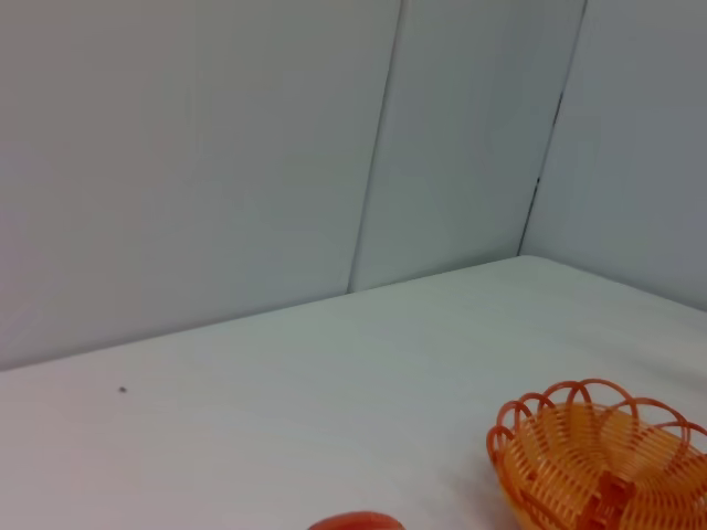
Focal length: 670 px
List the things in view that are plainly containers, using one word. Basket
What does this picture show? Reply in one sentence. An orange woven basket with a looped rim sits on a white surface in front of pale panels, with part of a reddish-orange object at the bottom edge.
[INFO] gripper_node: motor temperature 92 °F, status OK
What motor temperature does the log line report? 92 °F
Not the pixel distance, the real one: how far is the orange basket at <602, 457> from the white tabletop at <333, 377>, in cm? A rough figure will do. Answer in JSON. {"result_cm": 18}
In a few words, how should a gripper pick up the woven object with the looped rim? Gently pinch its rim
